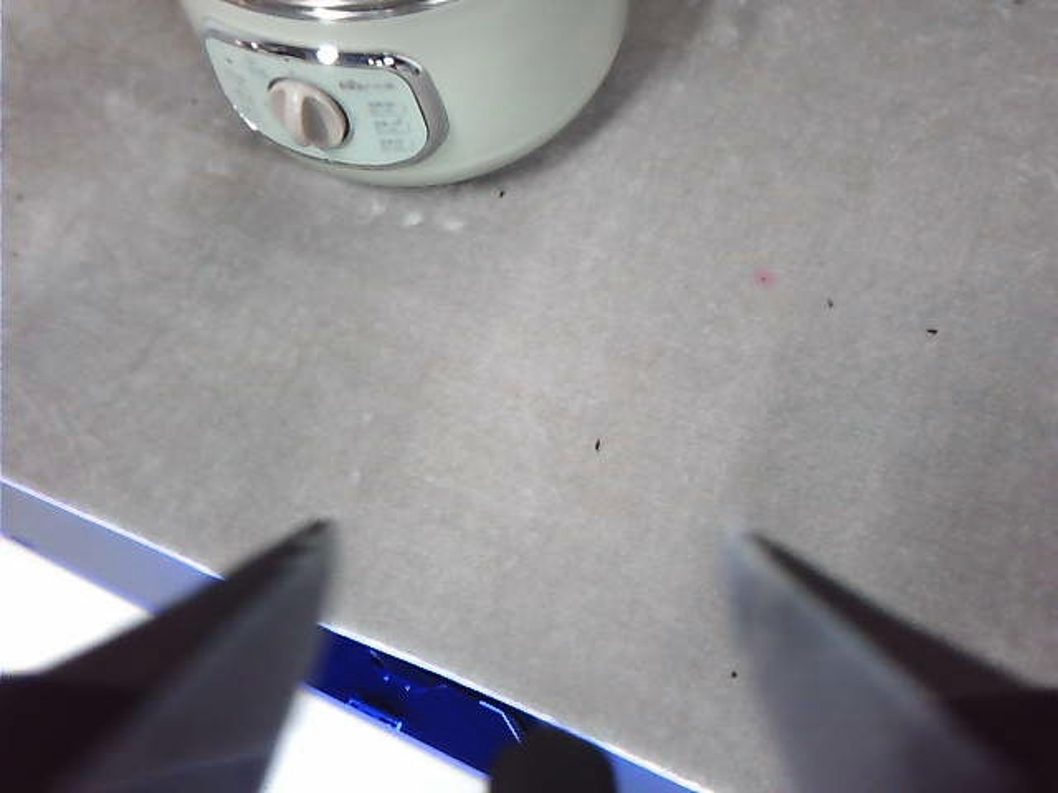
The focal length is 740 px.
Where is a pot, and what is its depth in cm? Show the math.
Pixel: (481, 99)
Edges: (223, 93), (594, 93)
Size in the image = 594 − 223 = 371 px
Actual size ≈ 19.5 cm
Depth = focal length × actual size / size in the image = 740 × 19.5 / 371 = 38.9 cm
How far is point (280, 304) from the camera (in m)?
0.423
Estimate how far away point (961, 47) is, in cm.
45.7
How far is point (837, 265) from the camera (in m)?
0.410
